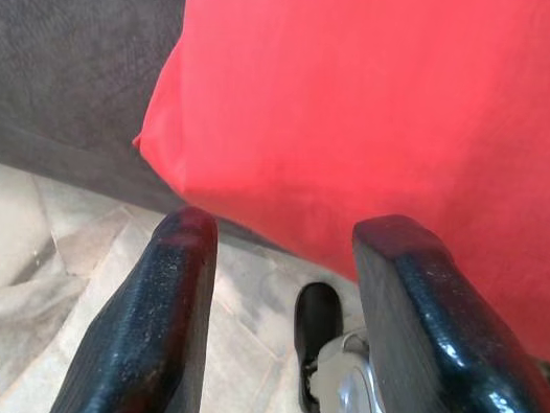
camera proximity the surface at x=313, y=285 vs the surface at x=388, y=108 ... The surface at x=388, y=108.
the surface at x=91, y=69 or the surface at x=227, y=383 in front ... The surface at x=91, y=69.
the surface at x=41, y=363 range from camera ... 655 mm.
